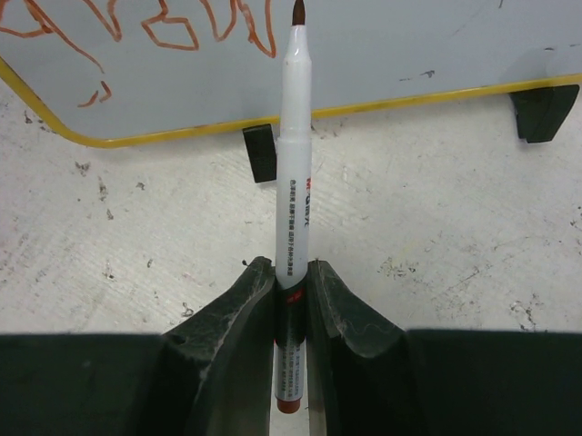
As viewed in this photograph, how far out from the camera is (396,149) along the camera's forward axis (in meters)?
0.210

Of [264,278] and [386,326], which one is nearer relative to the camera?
[386,326]

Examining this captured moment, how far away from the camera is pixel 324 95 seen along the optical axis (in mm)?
177

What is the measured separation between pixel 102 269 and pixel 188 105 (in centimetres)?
10.1

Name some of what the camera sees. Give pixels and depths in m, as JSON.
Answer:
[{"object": "marker", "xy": [296, 163], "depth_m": 0.109}, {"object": "whiteboard", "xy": [461, 45], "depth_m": 0.161}]

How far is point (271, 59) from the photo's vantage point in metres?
0.155

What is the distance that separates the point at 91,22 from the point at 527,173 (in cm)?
21.2

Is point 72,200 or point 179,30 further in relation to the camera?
point 72,200

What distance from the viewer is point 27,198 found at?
212 mm

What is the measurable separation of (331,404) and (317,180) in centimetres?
16.0

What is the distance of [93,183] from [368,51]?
155 millimetres

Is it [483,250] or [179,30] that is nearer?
[179,30]

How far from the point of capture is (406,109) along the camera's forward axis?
21.0 cm

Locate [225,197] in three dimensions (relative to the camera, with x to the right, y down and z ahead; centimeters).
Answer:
(-3.5, -1.1, 21.0)

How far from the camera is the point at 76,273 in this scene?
21.0cm

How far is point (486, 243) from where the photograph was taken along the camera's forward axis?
20.7 cm

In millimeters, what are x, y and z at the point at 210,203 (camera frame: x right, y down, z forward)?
(-42, -7, 210)

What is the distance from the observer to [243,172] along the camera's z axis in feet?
0.691
